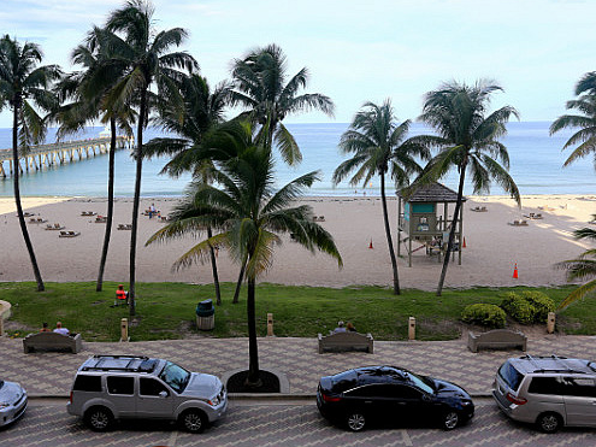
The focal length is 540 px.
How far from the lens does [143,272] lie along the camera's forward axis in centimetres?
2920

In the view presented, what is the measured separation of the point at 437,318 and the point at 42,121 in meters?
17.1

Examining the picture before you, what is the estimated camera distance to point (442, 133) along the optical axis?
22.5 metres

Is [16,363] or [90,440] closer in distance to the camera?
[90,440]

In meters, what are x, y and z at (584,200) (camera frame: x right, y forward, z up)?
(31.85, 62.49, 2.58)

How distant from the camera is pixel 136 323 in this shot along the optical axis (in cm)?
1852

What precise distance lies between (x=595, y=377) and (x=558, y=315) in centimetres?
836

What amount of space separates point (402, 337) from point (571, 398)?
21.4 feet

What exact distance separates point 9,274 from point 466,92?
2402 cm

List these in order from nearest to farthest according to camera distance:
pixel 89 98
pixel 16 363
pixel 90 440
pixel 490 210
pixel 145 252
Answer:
pixel 90 440
pixel 16 363
pixel 89 98
pixel 145 252
pixel 490 210

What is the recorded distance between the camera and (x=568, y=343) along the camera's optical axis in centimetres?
1741

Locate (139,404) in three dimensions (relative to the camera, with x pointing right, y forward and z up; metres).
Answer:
(-3.31, 11.24, -3.76)

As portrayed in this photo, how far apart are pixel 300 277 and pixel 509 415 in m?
17.1

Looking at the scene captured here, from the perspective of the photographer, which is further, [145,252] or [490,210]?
[490,210]

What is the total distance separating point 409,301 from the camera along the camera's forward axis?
69.2 ft

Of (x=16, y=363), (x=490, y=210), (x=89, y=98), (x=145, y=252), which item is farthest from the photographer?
(x=490, y=210)

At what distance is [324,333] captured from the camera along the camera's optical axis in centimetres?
1798

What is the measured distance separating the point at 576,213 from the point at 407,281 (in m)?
30.4

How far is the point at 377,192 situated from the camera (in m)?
79.6

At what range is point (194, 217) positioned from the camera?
1342cm

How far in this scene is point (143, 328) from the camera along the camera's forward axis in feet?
59.5

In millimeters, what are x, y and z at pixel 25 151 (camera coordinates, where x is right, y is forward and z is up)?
(-11670, 22706, 3098)

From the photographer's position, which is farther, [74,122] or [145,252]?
[145,252]
